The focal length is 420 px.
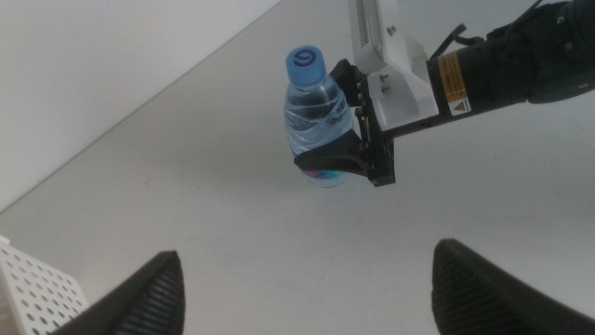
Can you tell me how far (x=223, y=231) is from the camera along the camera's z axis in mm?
494

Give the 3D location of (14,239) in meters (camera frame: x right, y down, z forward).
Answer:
(-0.376, 0.096, 0.562)

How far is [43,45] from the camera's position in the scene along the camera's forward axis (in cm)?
48.3

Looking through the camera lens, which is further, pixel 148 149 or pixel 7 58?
pixel 148 149

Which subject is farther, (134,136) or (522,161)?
(134,136)

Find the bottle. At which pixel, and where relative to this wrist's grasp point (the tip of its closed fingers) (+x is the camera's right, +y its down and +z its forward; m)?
(316,106), offset (0.012, -0.082, 0.236)

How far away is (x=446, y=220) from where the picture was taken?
43.7cm

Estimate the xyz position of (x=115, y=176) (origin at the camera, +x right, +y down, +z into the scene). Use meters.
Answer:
(-0.247, 0.012, 0.576)

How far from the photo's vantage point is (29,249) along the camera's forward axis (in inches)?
21.55

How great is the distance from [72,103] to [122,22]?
0.13 m

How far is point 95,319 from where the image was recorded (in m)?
0.08

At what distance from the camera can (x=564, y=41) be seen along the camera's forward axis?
0.29 metres

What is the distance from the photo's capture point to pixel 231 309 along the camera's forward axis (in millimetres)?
445

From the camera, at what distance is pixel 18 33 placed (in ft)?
1.50

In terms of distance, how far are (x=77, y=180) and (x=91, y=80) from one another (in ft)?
0.47

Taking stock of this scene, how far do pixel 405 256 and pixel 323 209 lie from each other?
0.10 metres

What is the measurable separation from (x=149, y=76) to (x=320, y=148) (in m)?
0.34

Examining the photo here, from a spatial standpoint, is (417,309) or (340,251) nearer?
(417,309)
